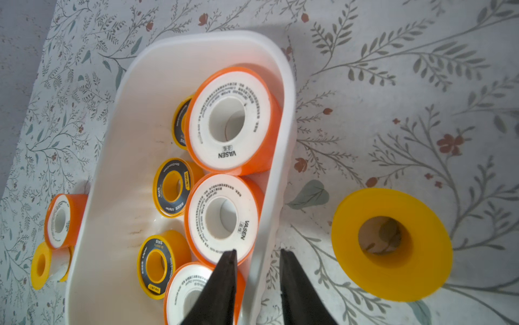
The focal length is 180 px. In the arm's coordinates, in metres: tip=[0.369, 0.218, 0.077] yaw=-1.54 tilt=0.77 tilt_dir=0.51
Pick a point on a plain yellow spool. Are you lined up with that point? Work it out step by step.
Plain yellow spool: pixel (402, 275)
Spot straight below the gripper: (262, 259)
Offset right in the picture ≈ 0.070 m
Offset up in the picture ≈ -0.008 m
Picture right, in the arm's axes = (cos(yaw), sin(yaw)) = (cos(-1.54), sin(-1.54)) = (0.031, -1.000)
Picture up, in the arm's axes = (-sin(yaw), cos(yaw)) = (1.000, 0.031)
Move = offset right * picture right + offset up * picture up = 0.070 * (0.031, -1.000) + (-0.008) * (1.000, 0.031) = (-0.006, -0.070) m
Target = tip + move = (0.369, 0.218) + (-0.006, -0.070) = (0.363, 0.148) m
Length of the move = sqrt((-0.006)^2 + (-0.070)^2) = 0.070 m
Lined up (within 0.02 m)? 0.070 >= 0.02, so no
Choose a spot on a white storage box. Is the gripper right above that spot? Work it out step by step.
White storage box: pixel (105, 297)
Spot straight below the gripper: (262, 259)
Offset right in the picture ≈ -0.167 m
Offset up in the picture ≈ -0.057 m
Picture right, in the arm's axes = (cos(yaw), sin(yaw)) = (cos(-1.54), sin(-1.54)) = (0.031, -1.000)
Picture up, in the arm's axes = (-sin(yaw), cos(yaw)) = (1.000, 0.031)
Move = offset right * picture right + offset up * picture up = -0.167 * (0.031, -1.000) + (-0.057) * (1.000, 0.031) = (-0.062, 0.165) m
Target = tip + move = (0.369, 0.218) + (-0.062, 0.165) = (0.307, 0.383) m
Length of the move = sqrt((-0.062)^2 + 0.165^2) = 0.176 m
Lined up (within 0.02 m)? 0.176 >= 0.02, so no
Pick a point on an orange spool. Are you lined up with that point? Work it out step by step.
Orange spool: pixel (63, 218)
Spot straight below the gripper: (262, 259)
Offset right in the picture ≈ -0.317 m
Offset up in the picture ≈ 0.001 m
Picture right, in the arm's axes = (cos(yaw), sin(yaw)) = (cos(-1.54), sin(-1.54)) = (0.031, -1.000)
Picture up, in the arm's axes = (-sin(yaw), cos(yaw)) = (1.000, 0.031)
Move = offset right * picture right + offset up * picture up = -0.317 * (0.031, -1.000) + 0.001 * (1.000, 0.031) = (-0.009, 0.317) m
Target = tip + move = (0.369, 0.218) + (-0.009, 0.317) = (0.360, 0.535) m
Length of the move = sqrt((-0.009)^2 + 0.317^2) = 0.317 m
Lined up (within 0.02 m)? 0.317 >= 0.02, so no
